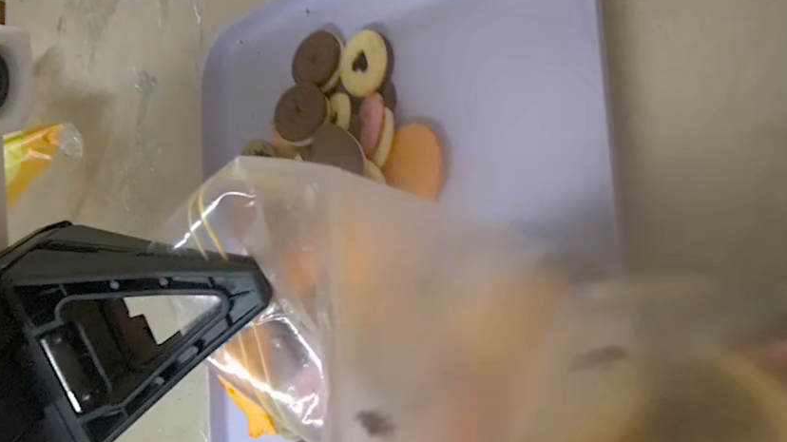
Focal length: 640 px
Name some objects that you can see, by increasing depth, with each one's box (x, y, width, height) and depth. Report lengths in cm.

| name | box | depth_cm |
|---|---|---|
| orange cookie | [384, 124, 61, 76] | 29.0 |
| brown round cookie | [306, 123, 60, 52] | 30.1 |
| brown round cookie | [274, 84, 55, 61] | 32.7 |
| brown round cookie | [292, 29, 51, 62] | 33.6 |

